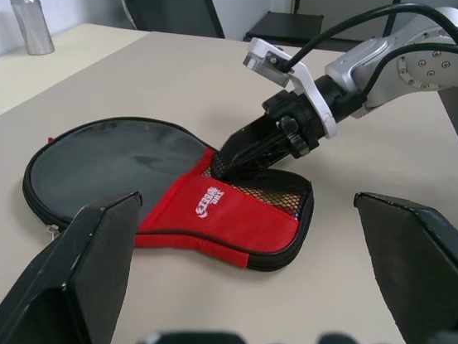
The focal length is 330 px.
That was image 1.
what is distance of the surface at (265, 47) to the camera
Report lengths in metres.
~0.282m
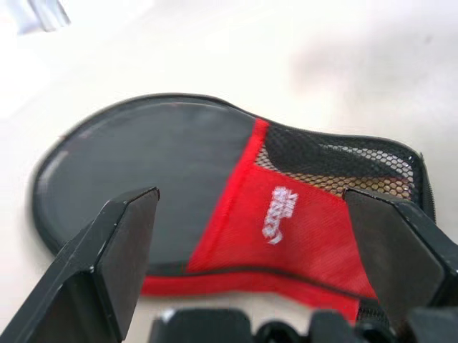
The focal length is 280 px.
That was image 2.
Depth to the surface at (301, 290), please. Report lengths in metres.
~0.141m
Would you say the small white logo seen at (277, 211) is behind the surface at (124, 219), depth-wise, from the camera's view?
yes
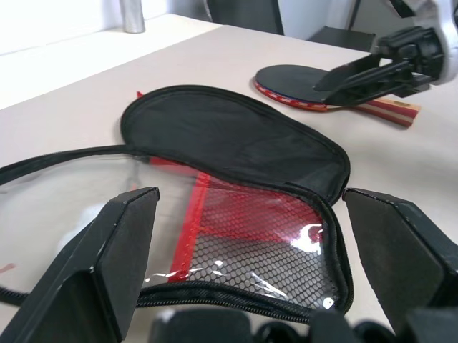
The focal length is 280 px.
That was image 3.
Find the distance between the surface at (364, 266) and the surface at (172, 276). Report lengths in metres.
~0.108m
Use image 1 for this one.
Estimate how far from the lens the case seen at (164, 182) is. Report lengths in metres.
~0.314m
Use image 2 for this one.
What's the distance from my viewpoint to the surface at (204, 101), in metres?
~0.263m
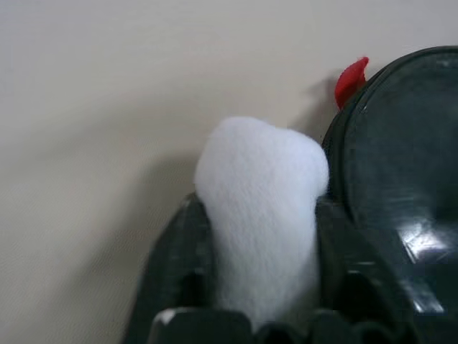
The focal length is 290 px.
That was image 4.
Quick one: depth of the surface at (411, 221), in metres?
~0.110m
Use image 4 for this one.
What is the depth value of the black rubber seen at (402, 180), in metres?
~0.115m
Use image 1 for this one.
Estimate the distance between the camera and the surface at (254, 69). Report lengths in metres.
~0.293m
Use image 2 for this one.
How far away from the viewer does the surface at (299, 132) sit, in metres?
~0.216m
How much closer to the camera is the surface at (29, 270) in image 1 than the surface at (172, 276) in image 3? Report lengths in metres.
0.101m
